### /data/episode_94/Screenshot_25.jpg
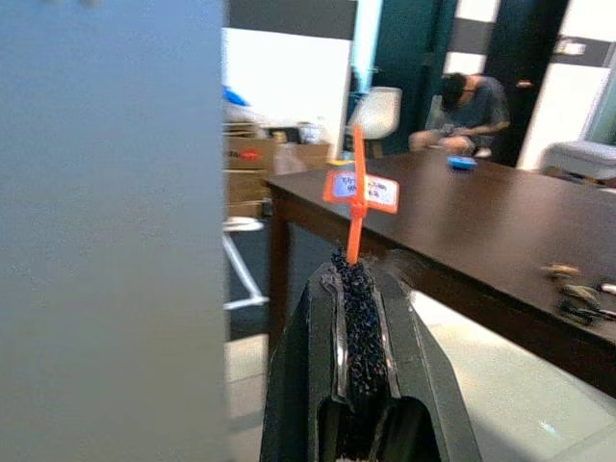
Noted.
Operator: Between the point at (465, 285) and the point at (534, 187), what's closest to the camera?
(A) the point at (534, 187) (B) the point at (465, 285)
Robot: B
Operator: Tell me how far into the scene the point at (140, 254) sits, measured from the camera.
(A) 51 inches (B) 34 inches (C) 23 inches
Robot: C
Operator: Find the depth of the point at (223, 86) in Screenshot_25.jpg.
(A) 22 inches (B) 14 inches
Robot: A
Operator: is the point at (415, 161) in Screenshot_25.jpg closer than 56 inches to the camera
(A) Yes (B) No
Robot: A
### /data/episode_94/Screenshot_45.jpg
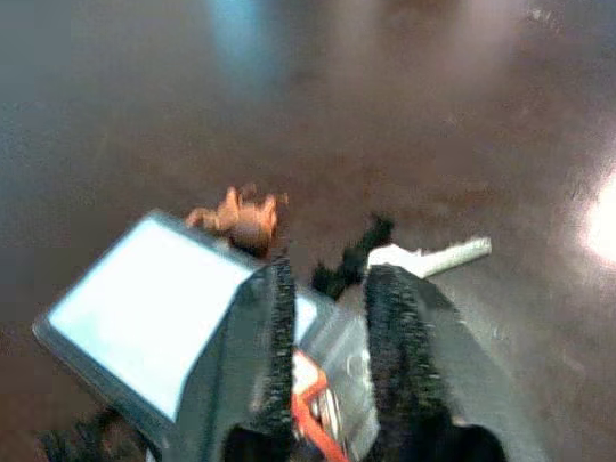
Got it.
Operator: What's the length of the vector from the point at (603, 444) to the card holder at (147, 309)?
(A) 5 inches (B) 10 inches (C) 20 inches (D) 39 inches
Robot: A
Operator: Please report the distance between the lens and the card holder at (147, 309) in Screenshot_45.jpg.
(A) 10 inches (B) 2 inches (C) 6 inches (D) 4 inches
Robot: C
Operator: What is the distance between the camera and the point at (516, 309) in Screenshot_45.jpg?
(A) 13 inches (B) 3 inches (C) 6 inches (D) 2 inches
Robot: C
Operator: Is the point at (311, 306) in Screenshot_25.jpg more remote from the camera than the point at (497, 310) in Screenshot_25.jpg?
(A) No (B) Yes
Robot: A
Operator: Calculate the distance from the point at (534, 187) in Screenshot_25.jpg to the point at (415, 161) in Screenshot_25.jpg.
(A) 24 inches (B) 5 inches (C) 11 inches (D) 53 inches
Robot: C
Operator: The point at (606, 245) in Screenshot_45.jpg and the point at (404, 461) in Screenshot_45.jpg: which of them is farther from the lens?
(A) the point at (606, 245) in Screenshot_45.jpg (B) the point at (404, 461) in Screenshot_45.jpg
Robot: A
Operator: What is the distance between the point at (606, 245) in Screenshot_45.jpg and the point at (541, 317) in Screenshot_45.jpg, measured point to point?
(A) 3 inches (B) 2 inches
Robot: B
